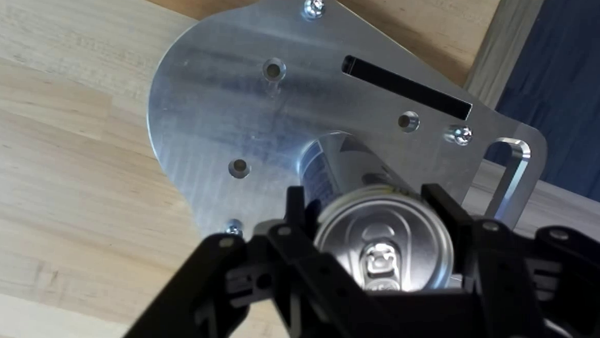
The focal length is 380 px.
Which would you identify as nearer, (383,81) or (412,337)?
(412,337)

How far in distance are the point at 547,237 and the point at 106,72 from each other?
0.251 m

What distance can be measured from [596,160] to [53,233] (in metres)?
1.363

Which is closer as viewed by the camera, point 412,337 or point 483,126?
point 412,337

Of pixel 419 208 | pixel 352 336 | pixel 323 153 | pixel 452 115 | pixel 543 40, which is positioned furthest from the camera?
pixel 543 40

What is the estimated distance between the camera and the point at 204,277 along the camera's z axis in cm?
10.1

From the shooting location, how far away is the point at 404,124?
269 millimetres

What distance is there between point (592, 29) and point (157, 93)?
4.151 ft

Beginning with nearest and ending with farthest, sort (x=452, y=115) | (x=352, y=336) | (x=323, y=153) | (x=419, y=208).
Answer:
(x=352, y=336) → (x=419, y=208) → (x=323, y=153) → (x=452, y=115)

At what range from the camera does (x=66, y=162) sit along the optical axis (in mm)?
252

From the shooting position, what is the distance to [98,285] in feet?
0.892

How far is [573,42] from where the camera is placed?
106.2 centimetres

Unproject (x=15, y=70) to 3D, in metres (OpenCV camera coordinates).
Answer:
(-0.180, -0.062, 0.236)

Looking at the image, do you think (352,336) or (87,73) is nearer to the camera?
(352,336)

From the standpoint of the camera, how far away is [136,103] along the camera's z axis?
0.248 meters

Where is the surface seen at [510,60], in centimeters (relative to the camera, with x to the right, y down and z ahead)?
(58.0, -30.0, 105.2)

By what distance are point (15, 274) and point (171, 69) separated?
186 millimetres

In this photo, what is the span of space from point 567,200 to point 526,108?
12.19 inches

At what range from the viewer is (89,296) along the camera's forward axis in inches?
10.75

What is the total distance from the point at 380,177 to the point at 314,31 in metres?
0.129

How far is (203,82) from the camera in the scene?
24.3 centimetres

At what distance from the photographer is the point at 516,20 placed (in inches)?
40.77

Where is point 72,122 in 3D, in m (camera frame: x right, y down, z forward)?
(-0.150, -0.031, 0.246)
